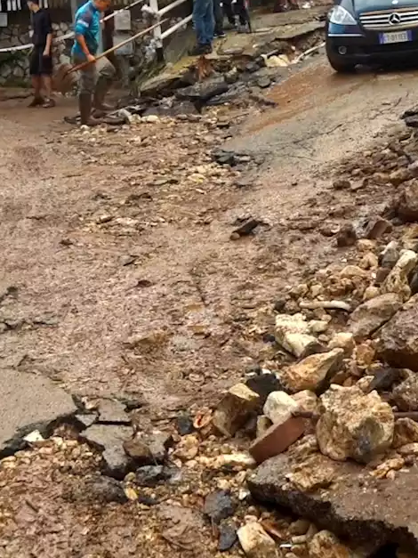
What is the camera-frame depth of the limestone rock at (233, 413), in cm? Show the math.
Opposite edges: (214, 428), (253, 390)
Physical span parallel to the image plane ≈ 22.1 cm
Span in the image = √((253 - 214)² + (428 - 390)²) = 54 px
Focal length ≈ 1020 px
Depth = focal length · physical span / span in the image = 1020 · 22.1 / 54 = 417.4 cm
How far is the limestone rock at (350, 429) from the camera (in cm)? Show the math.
Opposite edges: (315, 426), (394, 426)
Physical span parallel to the image plane ≈ 28.4 cm
Span in the image = 394 - 315 = 79 px
Depth = focal length · physical span / span in the image = 1020 · 28.4 / 79 = 366.7 cm
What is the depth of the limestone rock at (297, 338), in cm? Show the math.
Opposite edges: (274, 339), (317, 339)
Physical span parallel to the image plane ≈ 20.4 cm
Span in the image = 317 - 274 = 43 px
Depth = focal length · physical span / span in the image = 1020 · 20.4 / 43 = 483.9 cm
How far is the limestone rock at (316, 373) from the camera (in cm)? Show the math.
Opposite edges: (280, 379), (342, 364)
Physical span parallel to the image plane ≈ 26.8 cm
Span in the image = √((342 - 280)² + (379 - 364)²) = 64 px
Depth = focal length · physical span / span in the image = 1020 · 26.8 / 64 = 427.1 cm
